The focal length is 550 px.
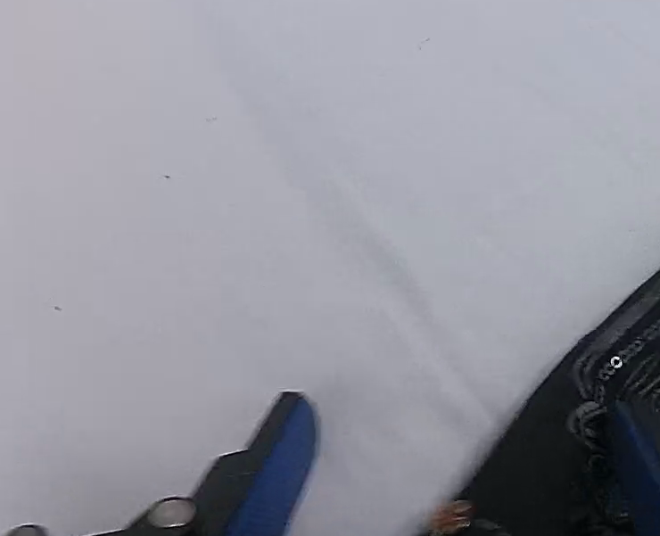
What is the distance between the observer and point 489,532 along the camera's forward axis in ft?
0.368

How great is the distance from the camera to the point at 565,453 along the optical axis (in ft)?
0.380

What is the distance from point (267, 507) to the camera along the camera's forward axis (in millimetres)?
96

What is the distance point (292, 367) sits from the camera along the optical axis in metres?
0.151

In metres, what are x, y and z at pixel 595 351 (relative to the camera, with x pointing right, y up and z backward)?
(0.068, -0.022, -0.128)

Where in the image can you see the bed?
(345, 44)

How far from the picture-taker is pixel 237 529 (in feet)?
0.270

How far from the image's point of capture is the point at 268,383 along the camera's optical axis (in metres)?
0.149

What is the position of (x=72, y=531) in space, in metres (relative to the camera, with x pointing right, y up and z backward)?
(-0.075, -0.070, -0.127)

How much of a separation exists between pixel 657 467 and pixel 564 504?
37 millimetres

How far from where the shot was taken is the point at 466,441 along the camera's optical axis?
0.134 meters

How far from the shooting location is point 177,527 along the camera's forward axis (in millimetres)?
78
